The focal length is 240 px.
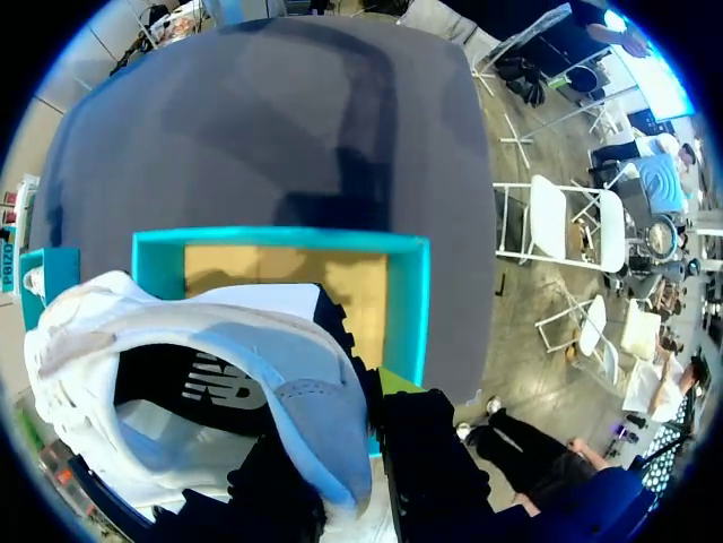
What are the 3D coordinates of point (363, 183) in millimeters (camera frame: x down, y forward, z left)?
(-158, 386, -6)

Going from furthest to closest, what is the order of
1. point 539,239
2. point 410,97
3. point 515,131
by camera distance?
point 515,131 > point 539,239 > point 410,97

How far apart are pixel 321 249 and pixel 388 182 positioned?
16.4 centimetres

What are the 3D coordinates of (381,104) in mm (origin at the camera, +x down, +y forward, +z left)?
(-340, 381, -43)

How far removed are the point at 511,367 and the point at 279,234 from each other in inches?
73.66

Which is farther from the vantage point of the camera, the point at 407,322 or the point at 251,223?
the point at 251,223

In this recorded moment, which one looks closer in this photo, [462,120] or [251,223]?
[251,223]

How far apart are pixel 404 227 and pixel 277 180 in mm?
233

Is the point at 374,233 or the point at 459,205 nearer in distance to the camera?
the point at 374,233

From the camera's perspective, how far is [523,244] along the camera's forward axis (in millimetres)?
1383

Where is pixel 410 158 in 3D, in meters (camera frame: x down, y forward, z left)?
(-0.218, 0.397, -0.095)

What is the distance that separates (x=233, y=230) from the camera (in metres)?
0.226

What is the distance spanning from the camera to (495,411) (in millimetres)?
1397

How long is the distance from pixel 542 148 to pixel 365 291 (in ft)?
7.297

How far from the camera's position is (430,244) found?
41.2 centimetres

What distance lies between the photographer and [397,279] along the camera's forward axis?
35.2cm

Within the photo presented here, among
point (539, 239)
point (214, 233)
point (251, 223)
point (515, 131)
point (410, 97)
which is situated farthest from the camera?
point (515, 131)

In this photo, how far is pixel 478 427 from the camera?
1347 mm

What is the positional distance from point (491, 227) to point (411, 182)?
19.6cm

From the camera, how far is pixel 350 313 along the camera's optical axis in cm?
39.0

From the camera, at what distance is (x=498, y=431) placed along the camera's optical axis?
4.029 ft

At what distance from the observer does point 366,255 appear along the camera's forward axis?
15.38 inches

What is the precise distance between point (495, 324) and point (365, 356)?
52.73 inches
